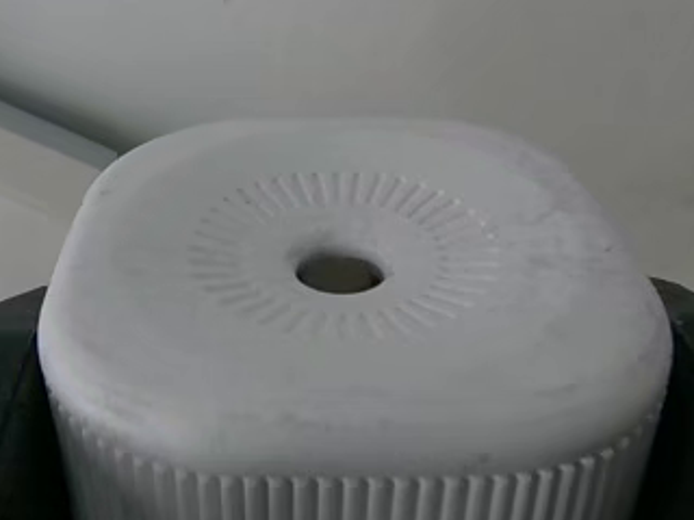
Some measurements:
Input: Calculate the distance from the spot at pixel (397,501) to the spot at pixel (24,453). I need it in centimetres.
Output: 3.0 centimeters.
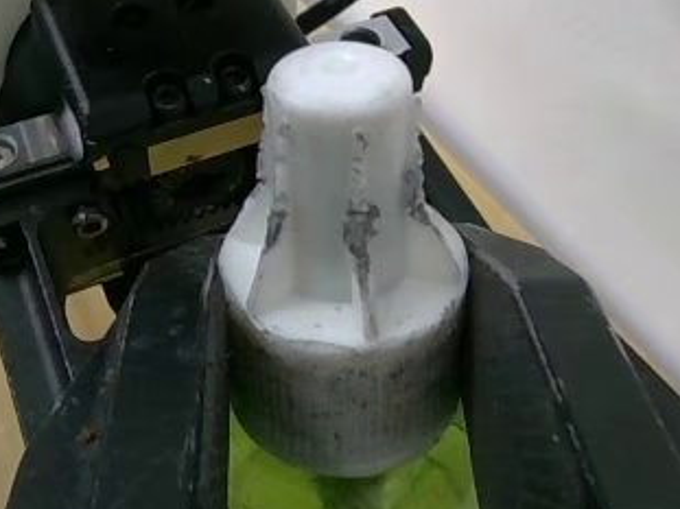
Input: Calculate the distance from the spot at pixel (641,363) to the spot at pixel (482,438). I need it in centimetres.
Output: 1.8 centimeters.
